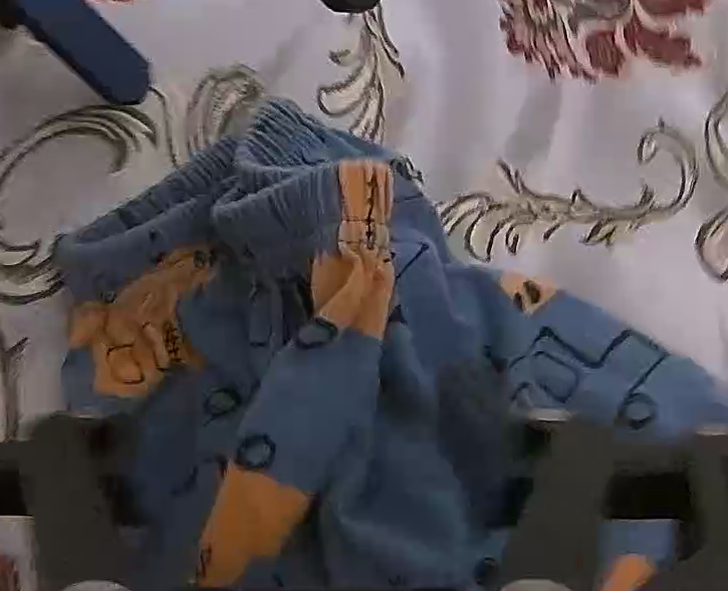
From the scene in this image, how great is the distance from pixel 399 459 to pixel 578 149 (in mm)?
179

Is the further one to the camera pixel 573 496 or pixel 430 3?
pixel 430 3

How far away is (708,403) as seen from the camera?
202 millimetres

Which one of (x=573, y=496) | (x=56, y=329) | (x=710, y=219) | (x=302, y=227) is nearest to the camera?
(x=573, y=496)

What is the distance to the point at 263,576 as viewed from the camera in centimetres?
16.1

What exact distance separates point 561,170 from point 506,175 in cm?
3.1

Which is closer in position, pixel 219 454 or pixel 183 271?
pixel 219 454

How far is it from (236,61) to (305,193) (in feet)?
0.34

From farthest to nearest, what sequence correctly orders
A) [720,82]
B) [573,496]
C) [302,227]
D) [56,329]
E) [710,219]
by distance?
[720,82] > [710,219] > [56,329] > [302,227] > [573,496]

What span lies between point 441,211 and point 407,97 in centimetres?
4.9

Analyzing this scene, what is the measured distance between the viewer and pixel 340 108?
0.27m

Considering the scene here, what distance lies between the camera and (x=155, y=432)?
0.633 ft

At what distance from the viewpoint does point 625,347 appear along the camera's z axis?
0.22 m

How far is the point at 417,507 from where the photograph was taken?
177 mm

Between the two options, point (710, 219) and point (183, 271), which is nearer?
point (183, 271)

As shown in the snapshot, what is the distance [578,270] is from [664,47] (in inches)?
5.78

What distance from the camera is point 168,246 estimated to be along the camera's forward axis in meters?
0.21

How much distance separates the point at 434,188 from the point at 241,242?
98mm

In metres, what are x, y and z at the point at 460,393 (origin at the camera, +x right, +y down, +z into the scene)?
(0.026, 0.026, 0.198)

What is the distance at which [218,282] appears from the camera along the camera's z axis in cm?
21.1

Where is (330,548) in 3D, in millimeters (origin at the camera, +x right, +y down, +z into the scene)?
(-7, 59, 168)

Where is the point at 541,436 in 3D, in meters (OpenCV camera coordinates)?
(0.025, 0.020, 0.101)

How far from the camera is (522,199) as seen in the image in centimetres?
28.1
